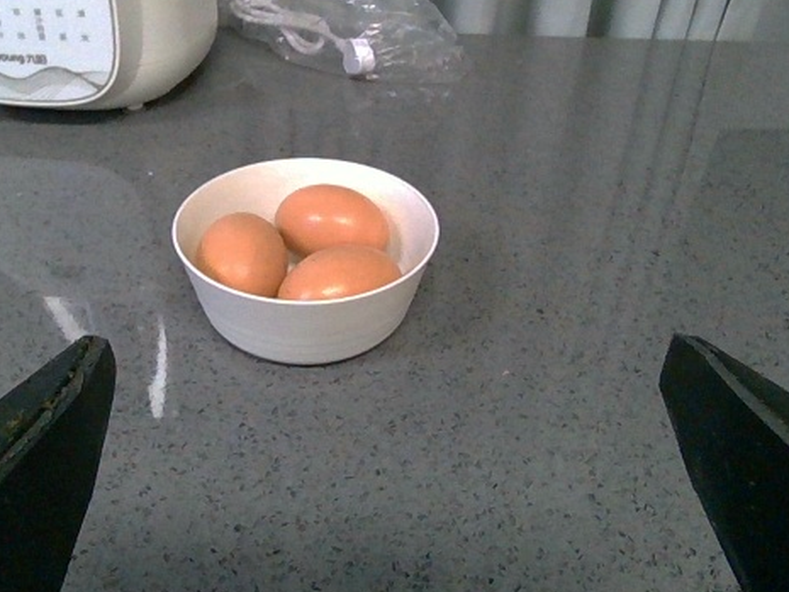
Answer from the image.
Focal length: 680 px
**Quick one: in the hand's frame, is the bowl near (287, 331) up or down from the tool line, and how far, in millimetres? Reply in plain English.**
In gripper coordinates, the vertical correction needed to align with the bowl near (287, 331) is 108 mm down.

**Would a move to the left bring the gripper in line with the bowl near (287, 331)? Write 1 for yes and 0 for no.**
1

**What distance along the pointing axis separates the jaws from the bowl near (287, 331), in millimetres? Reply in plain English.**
The remaining forward travel before the fingers are even with the bowl near (287, 331) is 130 mm.

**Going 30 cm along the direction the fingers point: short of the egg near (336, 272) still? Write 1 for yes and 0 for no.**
0

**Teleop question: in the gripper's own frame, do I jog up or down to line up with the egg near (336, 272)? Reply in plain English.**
For pointing at the egg near (336, 272), the required vertical shift in the end effector's frame is down.

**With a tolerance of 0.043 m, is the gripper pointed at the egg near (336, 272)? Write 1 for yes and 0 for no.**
0

